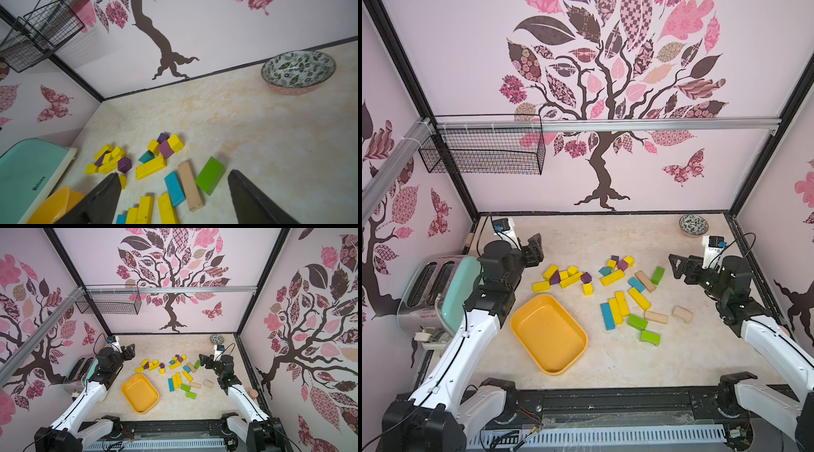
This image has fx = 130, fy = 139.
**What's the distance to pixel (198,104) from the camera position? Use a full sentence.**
The camera sees pixel (198,104) at a depth of 0.427 metres.

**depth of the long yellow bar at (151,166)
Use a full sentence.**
The distance from the camera to the long yellow bar at (151,166) is 0.343 metres.

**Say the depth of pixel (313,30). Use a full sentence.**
The depth at pixel (313,30) is 0.362 metres.

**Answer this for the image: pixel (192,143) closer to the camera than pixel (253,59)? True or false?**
True

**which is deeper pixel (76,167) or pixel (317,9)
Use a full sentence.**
Of pixel (76,167) and pixel (317,9), the camera is farther from pixel (76,167).

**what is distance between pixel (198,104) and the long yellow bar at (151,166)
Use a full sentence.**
The Euclidean distance from pixel (198,104) to the long yellow bar at (151,166) measures 0.232 metres.

